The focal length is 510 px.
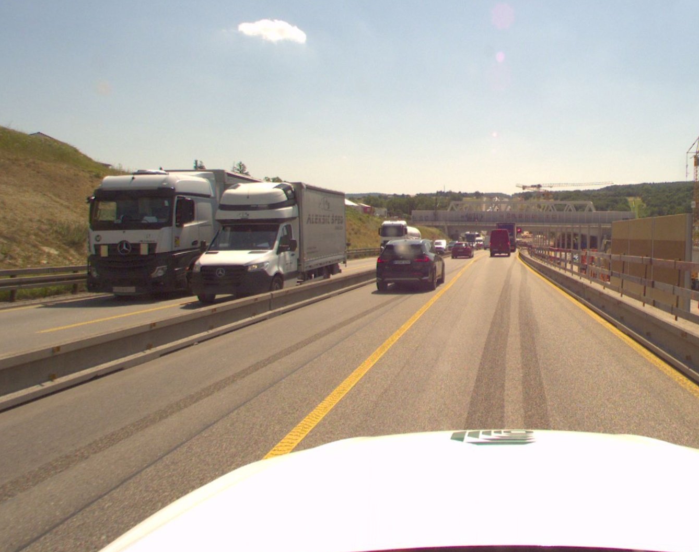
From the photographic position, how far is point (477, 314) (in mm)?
10468

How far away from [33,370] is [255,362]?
7.13 ft

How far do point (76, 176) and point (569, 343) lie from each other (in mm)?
32803

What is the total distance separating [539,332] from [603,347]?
149 centimetres

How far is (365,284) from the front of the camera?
1856 cm

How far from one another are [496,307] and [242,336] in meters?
5.42

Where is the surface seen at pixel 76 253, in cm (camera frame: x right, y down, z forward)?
(-1090, -106, 2523)

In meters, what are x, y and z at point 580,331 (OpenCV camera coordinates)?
(3.85, 0.96, 7.90)

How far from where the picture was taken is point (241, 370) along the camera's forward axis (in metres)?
6.77

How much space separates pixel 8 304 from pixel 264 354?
11.2 metres

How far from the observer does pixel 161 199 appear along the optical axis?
1645 cm

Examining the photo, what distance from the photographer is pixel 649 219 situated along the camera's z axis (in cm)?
2498

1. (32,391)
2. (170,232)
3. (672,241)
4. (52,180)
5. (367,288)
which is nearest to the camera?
(32,391)

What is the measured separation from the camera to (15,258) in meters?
22.4

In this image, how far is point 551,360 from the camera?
6061mm

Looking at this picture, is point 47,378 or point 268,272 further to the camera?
point 268,272

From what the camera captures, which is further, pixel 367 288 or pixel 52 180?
pixel 52 180

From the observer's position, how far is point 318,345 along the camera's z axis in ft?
26.7

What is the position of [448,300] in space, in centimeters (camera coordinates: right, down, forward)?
(268, 64, 1326)

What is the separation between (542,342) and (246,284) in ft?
29.1

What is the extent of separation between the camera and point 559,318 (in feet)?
30.5

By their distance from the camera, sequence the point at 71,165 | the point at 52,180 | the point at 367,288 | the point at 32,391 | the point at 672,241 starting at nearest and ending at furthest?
1. the point at 32,391
2. the point at 367,288
3. the point at 672,241
4. the point at 52,180
5. the point at 71,165

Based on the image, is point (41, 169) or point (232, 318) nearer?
point (232, 318)
